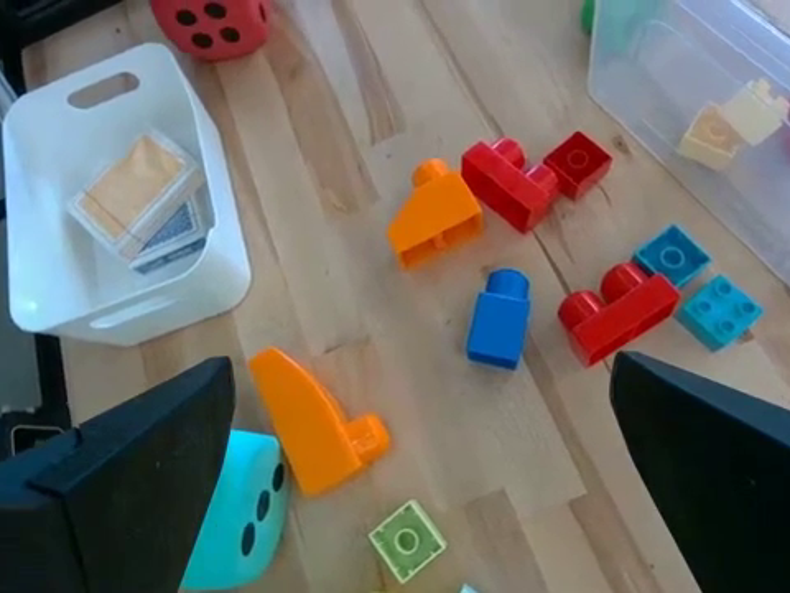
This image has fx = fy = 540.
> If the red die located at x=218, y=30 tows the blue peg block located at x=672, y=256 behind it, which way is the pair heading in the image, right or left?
left
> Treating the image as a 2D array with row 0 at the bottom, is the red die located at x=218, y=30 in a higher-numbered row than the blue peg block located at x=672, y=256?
yes
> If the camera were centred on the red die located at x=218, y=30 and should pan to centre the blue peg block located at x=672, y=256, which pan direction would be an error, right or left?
left
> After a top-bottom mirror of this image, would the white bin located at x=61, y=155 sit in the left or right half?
left
